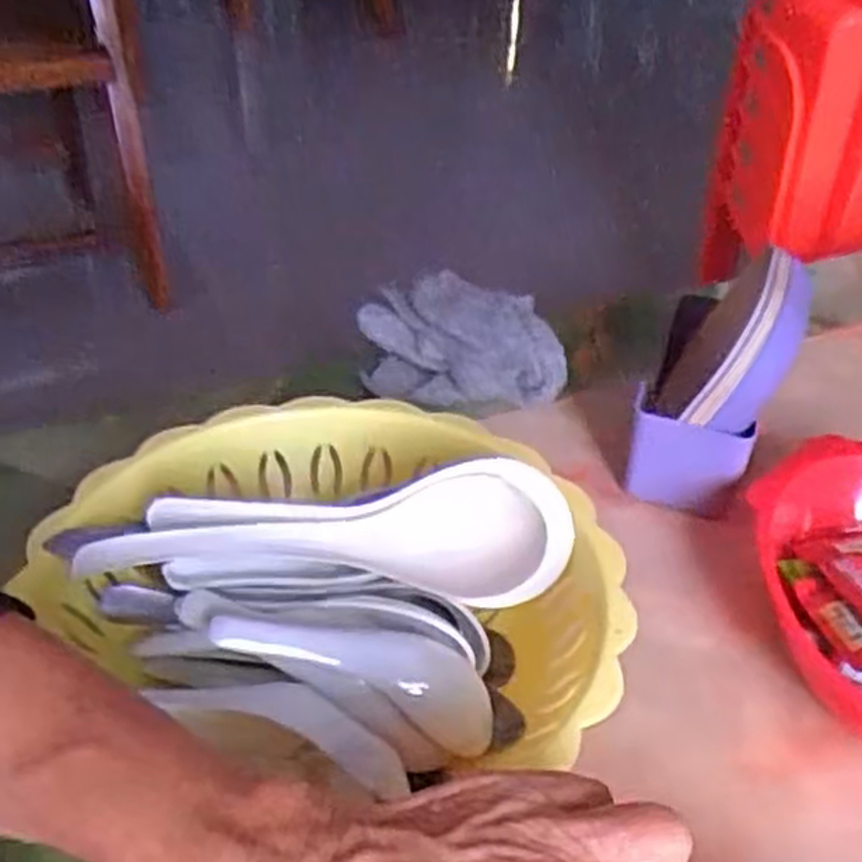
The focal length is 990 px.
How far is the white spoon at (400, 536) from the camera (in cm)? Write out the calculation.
Edge pixels: (77, 548), (572, 548)
True span parallel to the image plane ≈ 21.2 cm
Span in the image = 572 - 77 = 495 px
Depth = focal length * true span / span in the image = 990 * 21.2 / 495 = 42.4 cm
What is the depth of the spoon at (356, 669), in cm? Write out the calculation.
Edge pixels: (218, 616), (447, 762)
True span parallel to the image plane ≈ 10.8 cm
Span in the image = sqrt((447 - 218)^2 + (762 - 616)^2) = 272 px
Depth = focal length * true span / span in the image = 990 * 10.8 / 272 = 39.3 cm
